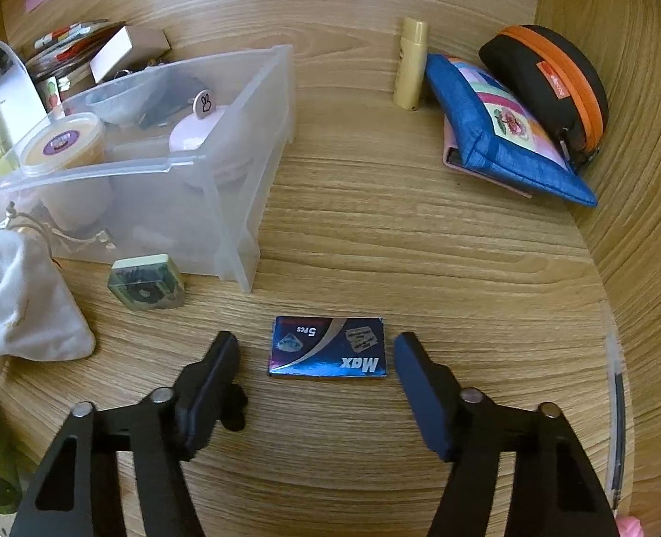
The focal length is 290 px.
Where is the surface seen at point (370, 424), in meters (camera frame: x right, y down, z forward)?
(0.017, 0.063, 0.105)

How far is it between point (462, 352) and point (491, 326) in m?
0.024

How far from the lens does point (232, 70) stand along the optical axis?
179 millimetres

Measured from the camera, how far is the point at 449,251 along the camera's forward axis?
0.523 feet

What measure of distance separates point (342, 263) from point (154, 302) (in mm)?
99

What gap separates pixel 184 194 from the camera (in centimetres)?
8.9

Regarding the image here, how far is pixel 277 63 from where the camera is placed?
0.137m

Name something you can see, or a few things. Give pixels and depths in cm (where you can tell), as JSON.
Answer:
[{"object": "green-yellow eraser block", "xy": [147, 282], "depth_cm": 11.8}, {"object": "blue pouch", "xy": [503, 131], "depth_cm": 14.4}, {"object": "black-orange case", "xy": [550, 84]}]

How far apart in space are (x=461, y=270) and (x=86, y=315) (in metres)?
0.217

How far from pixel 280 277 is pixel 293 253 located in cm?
1.7

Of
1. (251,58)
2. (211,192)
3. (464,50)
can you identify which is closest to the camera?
(211,192)

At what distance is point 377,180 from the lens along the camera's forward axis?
193 mm

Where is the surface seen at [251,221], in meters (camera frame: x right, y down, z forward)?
(-0.039, -0.023, 0.138)

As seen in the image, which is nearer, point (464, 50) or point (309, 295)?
point (309, 295)

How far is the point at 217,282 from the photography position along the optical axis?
141 millimetres

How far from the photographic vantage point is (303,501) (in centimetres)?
8.5

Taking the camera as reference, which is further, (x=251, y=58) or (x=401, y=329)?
(x=251, y=58)

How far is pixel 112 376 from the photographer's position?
106 millimetres
